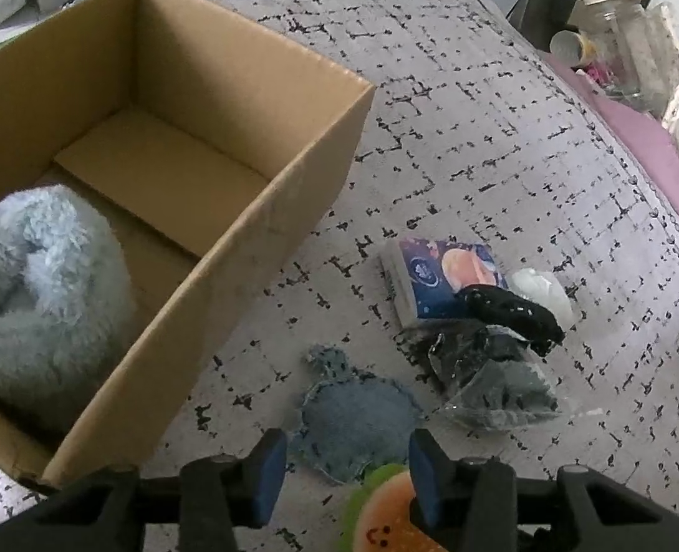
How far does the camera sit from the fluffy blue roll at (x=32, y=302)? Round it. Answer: 13 cm.
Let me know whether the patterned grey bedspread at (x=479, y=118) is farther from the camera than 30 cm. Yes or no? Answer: Yes.
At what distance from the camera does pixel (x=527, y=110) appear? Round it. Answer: 40 cm.
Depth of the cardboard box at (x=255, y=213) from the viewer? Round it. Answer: 14 cm.
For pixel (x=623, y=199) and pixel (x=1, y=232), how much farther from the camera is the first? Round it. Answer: 26 cm.
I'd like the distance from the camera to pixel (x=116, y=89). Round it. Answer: 24 cm.
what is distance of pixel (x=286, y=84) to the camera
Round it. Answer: 21 cm.
